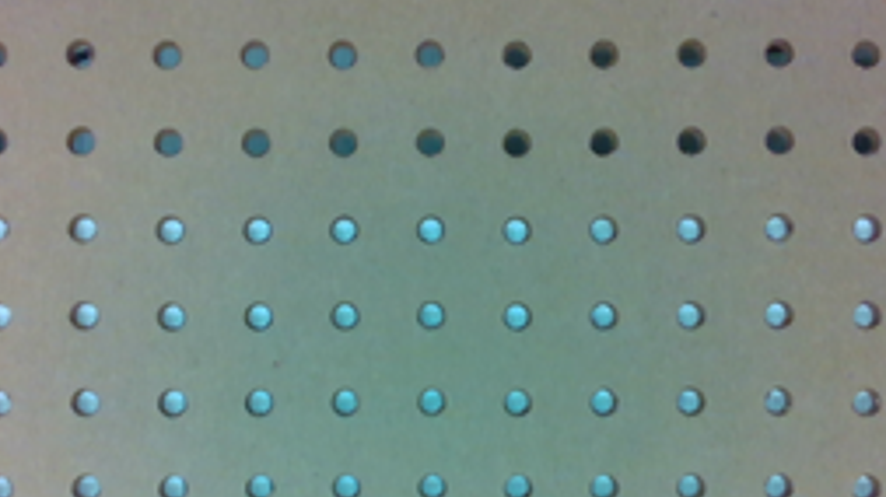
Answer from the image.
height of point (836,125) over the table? 0 millimetres
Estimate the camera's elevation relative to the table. 317 millimetres
